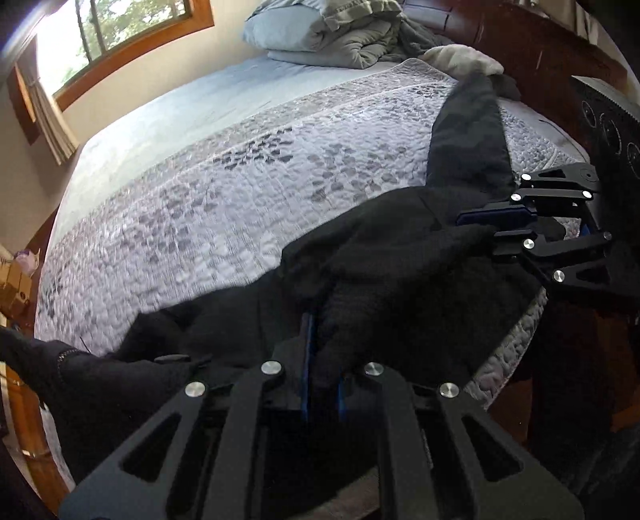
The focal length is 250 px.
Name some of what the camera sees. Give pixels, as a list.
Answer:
- folded duvet (340, 36)

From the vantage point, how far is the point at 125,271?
0.32 meters

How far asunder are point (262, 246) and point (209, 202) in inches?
6.22

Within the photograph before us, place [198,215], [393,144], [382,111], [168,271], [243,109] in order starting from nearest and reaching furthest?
[168,271]
[198,215]
[393,144]
[382,111]
[243,109]

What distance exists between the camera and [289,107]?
0.61 metres

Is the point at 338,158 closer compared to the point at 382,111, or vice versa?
the point at 338,158

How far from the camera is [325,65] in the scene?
2.848ft

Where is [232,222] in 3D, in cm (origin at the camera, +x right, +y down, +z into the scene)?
(-14.0, -6.2, 35.8)

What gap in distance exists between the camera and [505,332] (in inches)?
9.14

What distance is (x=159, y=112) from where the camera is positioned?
0.80 metres

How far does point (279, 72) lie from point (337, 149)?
0.82 metres

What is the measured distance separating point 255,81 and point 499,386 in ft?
4.04

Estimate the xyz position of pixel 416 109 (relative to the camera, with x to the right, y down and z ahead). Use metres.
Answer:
(0.256, -0.421, 0.545)

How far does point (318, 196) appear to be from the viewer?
0.38 metres

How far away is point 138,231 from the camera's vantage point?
37.1 centimetres

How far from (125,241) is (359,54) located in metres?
1.11

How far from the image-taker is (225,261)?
1.046ft
